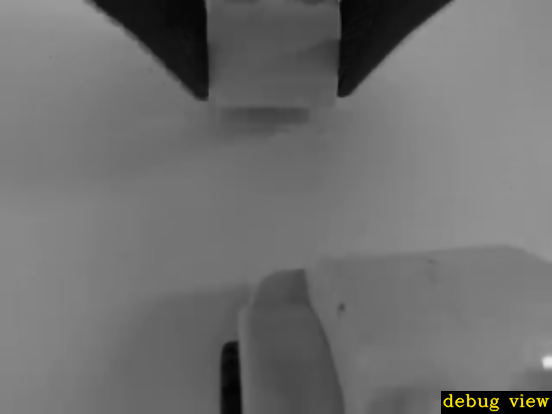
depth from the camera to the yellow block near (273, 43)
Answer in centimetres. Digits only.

7.9

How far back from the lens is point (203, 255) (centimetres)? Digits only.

7.6

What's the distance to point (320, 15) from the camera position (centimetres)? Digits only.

7.9

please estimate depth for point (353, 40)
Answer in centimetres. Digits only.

7.1

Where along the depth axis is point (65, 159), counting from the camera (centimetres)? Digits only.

8.6

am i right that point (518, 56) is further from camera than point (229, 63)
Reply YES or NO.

YES

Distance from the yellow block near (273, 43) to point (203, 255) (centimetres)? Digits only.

5.2

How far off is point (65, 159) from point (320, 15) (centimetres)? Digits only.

7.3

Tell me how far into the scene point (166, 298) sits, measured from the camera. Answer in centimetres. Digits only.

7.1

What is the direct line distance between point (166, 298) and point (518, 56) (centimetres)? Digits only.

14.3

